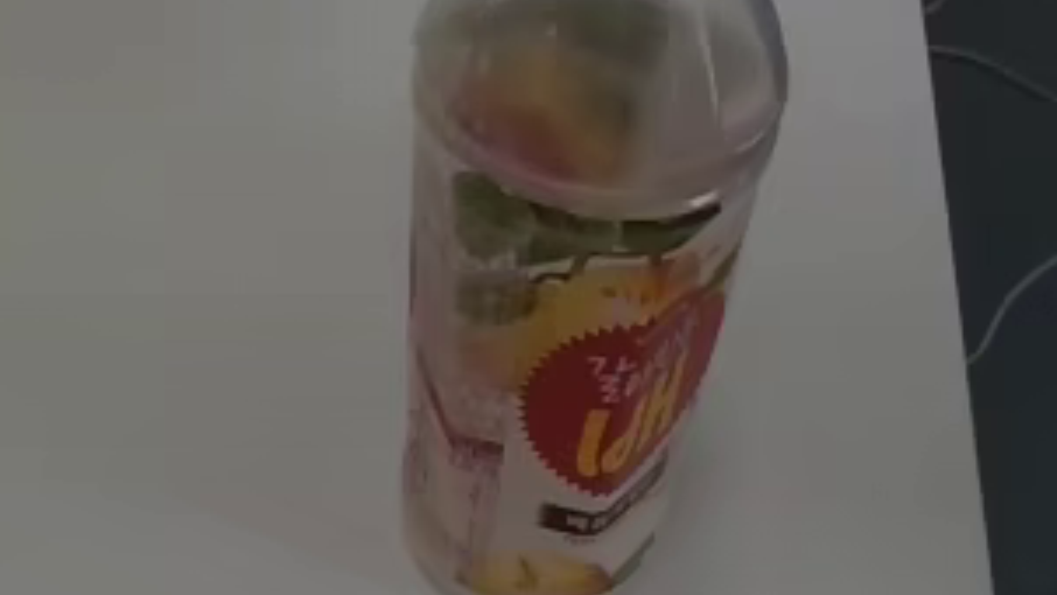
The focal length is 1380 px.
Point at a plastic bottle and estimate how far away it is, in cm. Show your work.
Pixel: (600, 110)
Endpoints: (416, 138), (770, 145)
Size in the image = sqrt((770 - 416)**2 + (145 - 138)**2) = 354 px
Real size ~ 6.3 cm
Depth = focal length * real size / size in the image = 1380 * 6.3 / 354 = 24.6 cm
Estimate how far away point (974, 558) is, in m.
0.375
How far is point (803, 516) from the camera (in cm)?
37.7
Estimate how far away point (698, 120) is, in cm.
23.0
